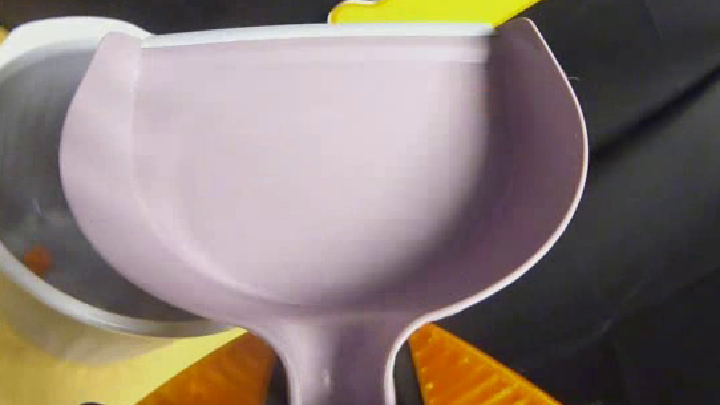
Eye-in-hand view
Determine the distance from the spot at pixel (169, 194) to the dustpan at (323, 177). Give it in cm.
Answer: About 6 cm
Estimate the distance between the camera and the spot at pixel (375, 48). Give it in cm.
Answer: About 17 cm
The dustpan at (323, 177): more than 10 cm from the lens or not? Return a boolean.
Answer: True
